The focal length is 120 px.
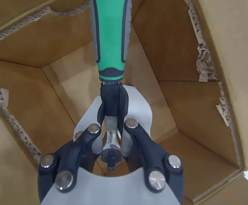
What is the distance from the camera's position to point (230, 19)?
13.0 cm

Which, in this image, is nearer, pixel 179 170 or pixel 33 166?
pixel 179 170

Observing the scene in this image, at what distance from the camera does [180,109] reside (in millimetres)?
263

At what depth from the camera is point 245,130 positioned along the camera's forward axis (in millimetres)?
172

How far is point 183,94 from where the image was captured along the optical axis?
0.225 meters

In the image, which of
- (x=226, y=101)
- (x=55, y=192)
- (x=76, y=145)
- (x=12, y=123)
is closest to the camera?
(x=55, y=192)

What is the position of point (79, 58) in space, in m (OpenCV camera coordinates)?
(-0.097, -0.091, 0.253)

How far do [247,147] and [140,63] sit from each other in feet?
0.735

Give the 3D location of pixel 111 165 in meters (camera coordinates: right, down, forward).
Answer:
(-0.013, 0.061, 0.126)

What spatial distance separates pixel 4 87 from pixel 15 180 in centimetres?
9.8

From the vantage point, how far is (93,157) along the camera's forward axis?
0.090m

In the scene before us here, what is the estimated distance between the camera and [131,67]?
276mm

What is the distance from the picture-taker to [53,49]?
0.185 meters

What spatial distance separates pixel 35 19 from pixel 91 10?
77 mm

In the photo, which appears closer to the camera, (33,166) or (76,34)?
(33,166)

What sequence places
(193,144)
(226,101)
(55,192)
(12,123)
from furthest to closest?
1. (193,144)
2. (226,101)
3. (12,123)
4. (55,192)

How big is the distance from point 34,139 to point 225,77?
0.762 feet

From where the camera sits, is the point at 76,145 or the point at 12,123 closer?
the point at 76,145

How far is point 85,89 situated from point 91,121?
190 millimetres

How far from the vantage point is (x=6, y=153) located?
117 mm

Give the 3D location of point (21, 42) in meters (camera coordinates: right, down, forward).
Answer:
(-0.118, -0.067, 0.126)

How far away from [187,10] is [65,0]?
0.132 m

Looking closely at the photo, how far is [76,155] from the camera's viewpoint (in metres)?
0.070
